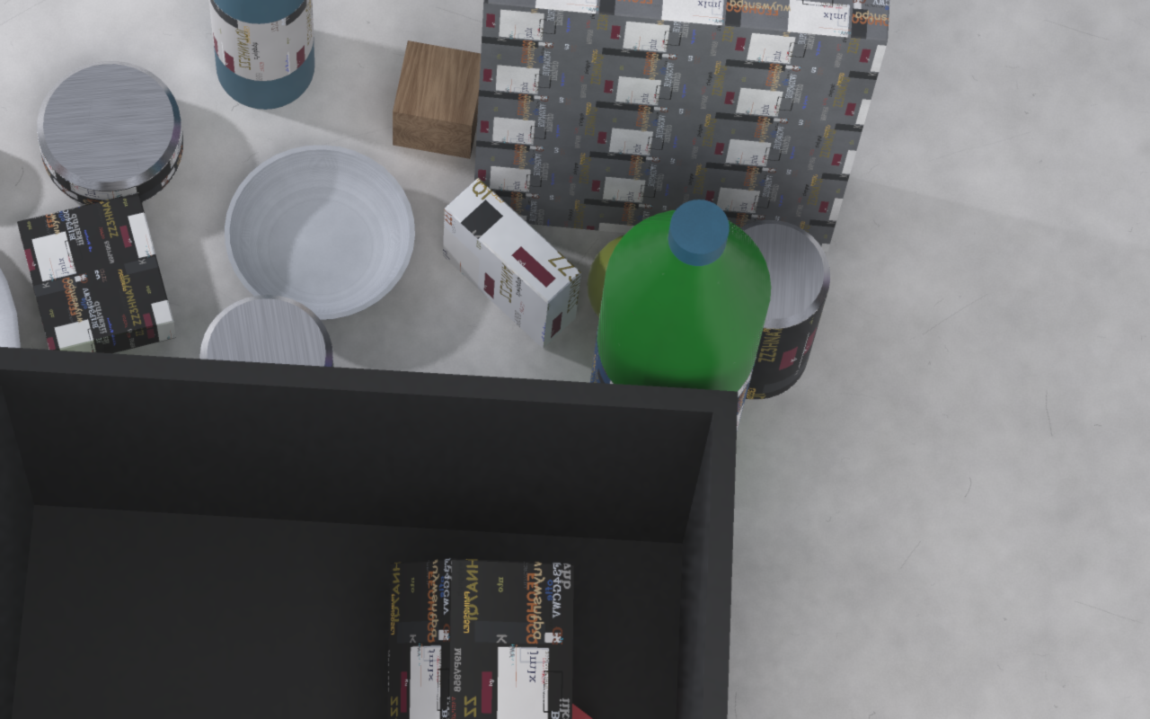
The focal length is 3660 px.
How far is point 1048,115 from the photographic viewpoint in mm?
2233

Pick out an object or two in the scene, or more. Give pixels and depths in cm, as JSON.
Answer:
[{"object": "cube", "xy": [437, 100], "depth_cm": 216.5}]

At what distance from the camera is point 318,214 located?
7.160 ft

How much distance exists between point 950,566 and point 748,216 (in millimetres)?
237

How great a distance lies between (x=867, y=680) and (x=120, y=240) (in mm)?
505

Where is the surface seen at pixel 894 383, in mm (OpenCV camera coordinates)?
(189, 14, 2165)

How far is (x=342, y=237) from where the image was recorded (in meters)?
2.178

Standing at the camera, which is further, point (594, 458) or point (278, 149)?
point (278, 149)

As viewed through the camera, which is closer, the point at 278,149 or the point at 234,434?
the point at 234,434

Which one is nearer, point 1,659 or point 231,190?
point 1,659

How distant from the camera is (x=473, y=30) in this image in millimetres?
2236

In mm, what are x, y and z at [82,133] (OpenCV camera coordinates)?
(-291, -133, 2160)

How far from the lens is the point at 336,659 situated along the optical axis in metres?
2.084

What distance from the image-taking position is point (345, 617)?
2.093 m

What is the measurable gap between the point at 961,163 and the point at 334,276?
0.387 m

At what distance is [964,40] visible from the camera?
2249 millimetres

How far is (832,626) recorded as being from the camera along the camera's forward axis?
6.916ft

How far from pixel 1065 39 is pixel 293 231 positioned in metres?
0.490
